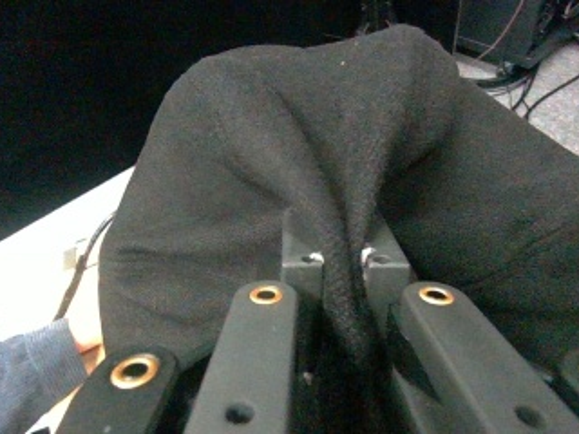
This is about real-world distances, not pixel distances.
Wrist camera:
Please estimate how far point (69, 55) lies from point (214, 28). No need to be exact. Approx. 41cm.
Is point (346, 324) nearer to the camera than point (69, 55), or the other way round? Point (346, 324).
What's the depth of point (214, 28) in this frame? No need to be exact. Approx. 118cm.
Determine the distance from point (26, 89) to point (364, 22). No need to be exact. Approx. 118cm.
What depth does the camera see point (198, 38) at? No need to be exact. Approx. 117cm.
How far does the camera sit from point (44, 18)? No need to be exact. Approx. 92cm.
What distance is point (26, 89) from the camera at? No need to be exact. Approx. 98cm.
So how far is point (44, 18) from point (346, 324)? No need to be exact. Approx. 114cm.
